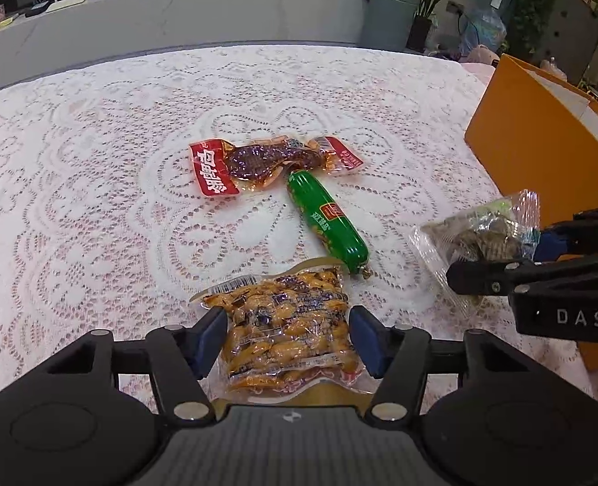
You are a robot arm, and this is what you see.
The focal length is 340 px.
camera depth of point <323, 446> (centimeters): 5.2
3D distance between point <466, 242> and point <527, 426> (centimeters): 13.8
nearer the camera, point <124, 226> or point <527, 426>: point <527, 426>
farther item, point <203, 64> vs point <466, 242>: point <203, 64>
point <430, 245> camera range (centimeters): 18.9
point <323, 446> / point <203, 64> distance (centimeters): 43.0
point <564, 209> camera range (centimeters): 22.0
